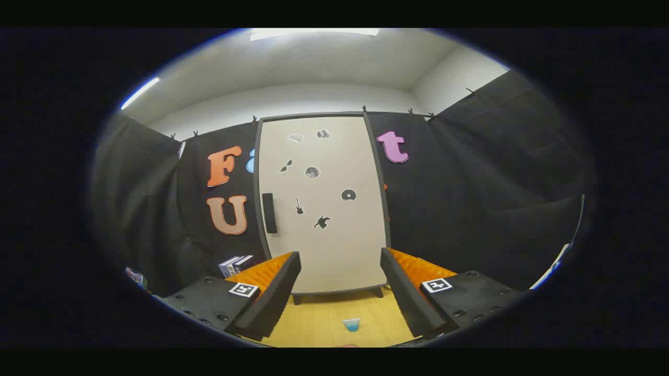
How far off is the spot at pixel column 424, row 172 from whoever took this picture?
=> ~99.0 cm.
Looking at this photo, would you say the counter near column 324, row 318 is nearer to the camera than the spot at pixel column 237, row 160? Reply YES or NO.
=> YES.
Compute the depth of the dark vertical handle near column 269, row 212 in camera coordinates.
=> ~45.2 cm.
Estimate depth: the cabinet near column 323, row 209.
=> ~48.2 cm.
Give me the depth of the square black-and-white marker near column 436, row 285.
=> ~7.0 cm.
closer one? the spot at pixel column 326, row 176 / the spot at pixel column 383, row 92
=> The spot at pixel column 326, row 176.
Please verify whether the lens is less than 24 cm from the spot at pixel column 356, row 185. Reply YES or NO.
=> NO.
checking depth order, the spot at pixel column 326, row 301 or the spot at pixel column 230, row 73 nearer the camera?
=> The spot at pixel column 326, row 301.
